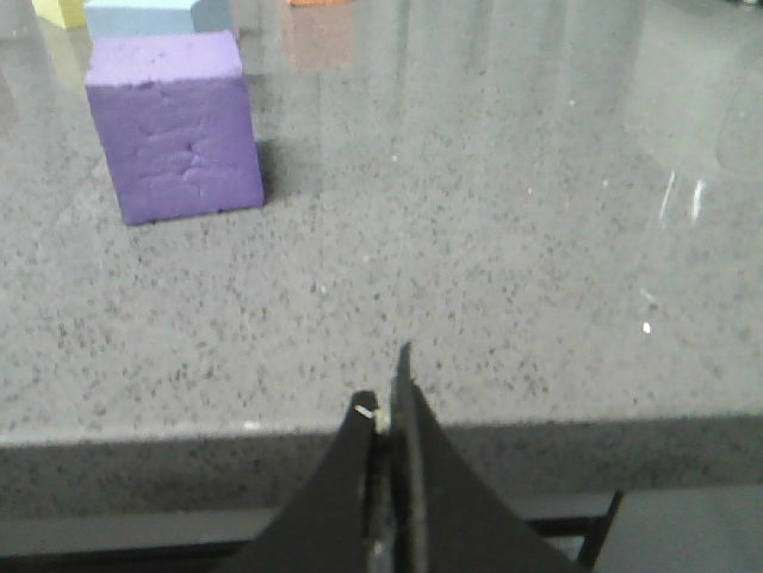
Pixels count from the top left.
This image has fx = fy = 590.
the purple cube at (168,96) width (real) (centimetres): 5.7
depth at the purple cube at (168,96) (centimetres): 22.6
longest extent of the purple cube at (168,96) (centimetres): 7.9
